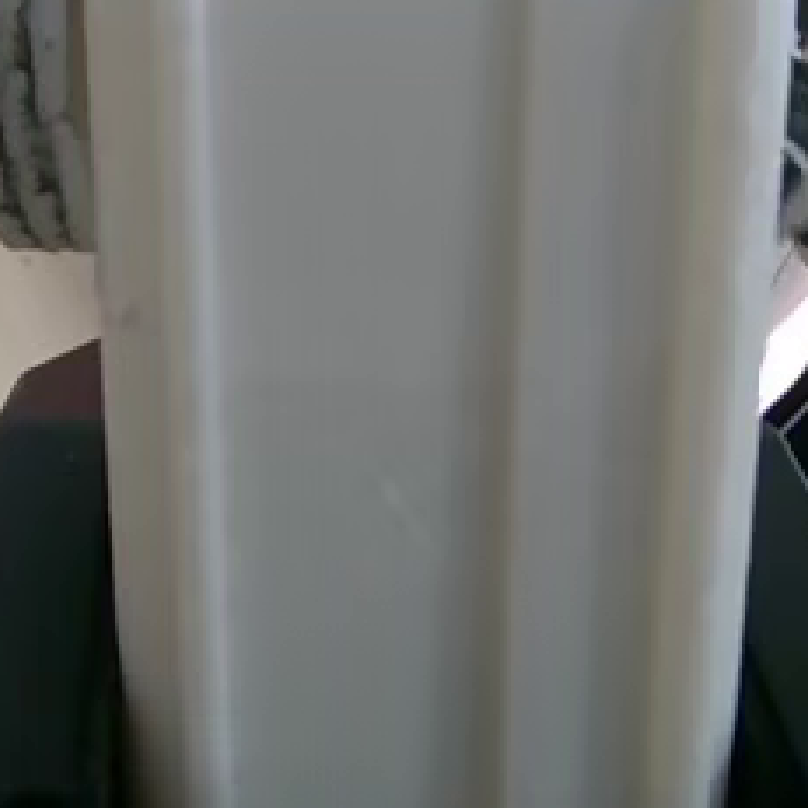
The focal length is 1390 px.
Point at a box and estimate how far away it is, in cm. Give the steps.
Location: (438, 320)
Opposite edges: (106, 397), (753, 397)
Span in pixels = 753 − 106 = 647 px
Physical span ≈ 2.8 cm
Distance from the camera = focal length × physical span / span in pixels = 1390 × 2.8 / 647 = 6.0 cm
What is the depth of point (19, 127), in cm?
6.8
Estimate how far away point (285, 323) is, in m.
0.060
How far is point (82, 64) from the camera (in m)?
0.066
